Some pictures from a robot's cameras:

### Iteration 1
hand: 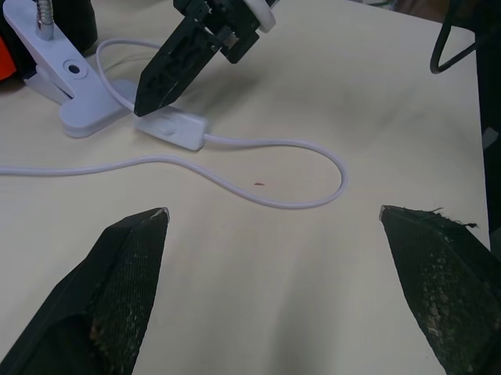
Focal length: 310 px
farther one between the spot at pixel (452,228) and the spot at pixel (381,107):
The spot at pixel (381,107).

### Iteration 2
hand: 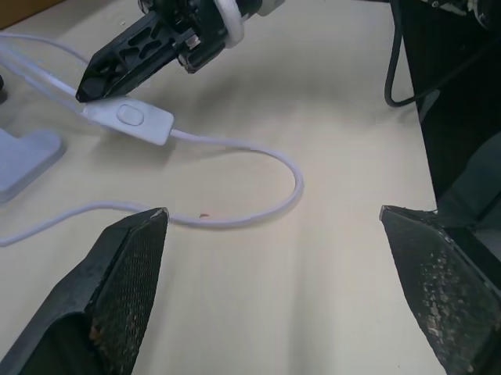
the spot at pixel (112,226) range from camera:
79 mm.
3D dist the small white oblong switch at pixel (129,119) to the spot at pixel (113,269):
183 mm.
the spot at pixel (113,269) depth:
65 mm.
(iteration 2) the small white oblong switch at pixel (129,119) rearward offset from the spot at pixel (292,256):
31 mm.
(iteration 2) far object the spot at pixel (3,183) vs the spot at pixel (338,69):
The spot at pixel (338,69).
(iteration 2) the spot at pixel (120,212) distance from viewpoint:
210 mm.
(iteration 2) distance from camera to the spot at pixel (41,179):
228 mm.
